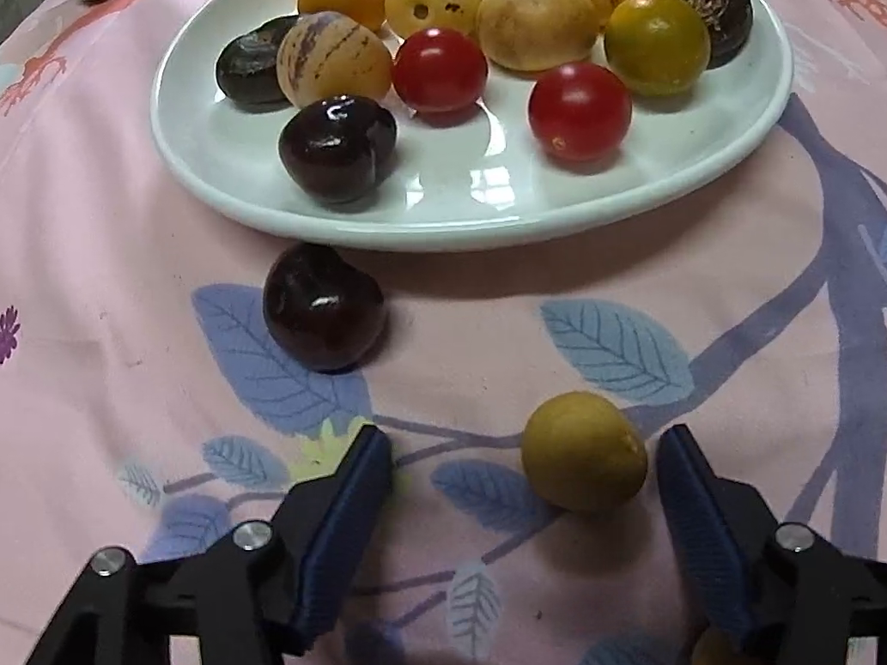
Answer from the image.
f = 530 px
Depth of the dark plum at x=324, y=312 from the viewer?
12.0 cm
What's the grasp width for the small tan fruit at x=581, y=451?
2.6 cm
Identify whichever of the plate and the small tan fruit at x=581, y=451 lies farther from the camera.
The plate
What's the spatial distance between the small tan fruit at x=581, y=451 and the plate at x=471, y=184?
9.2 cm
